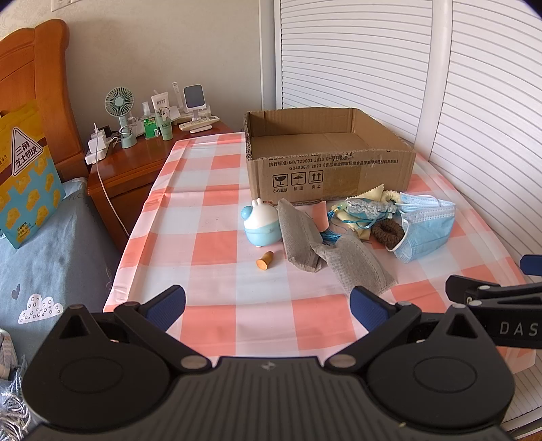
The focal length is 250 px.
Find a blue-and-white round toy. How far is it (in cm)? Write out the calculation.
Location: (262, 227)
Endpoints: (256, 199), (266, 245)
Apparent size = sqrt((266 - 256)^2 + (245 - 199)^2) = 47 px
Physical size ≈ 5.3 cm
Distance = focal length * physical size / apparent size = 250 * 5.3 / 47 = 28.2 cm
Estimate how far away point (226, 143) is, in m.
0.537
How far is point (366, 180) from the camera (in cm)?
34.4
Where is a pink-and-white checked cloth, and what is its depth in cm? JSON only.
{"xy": [189, 241], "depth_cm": 31.6}
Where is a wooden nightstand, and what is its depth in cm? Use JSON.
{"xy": [128, 172], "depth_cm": 59.7}
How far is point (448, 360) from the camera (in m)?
0.051
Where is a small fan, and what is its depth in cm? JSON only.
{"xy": [119, 100], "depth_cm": 63.7}
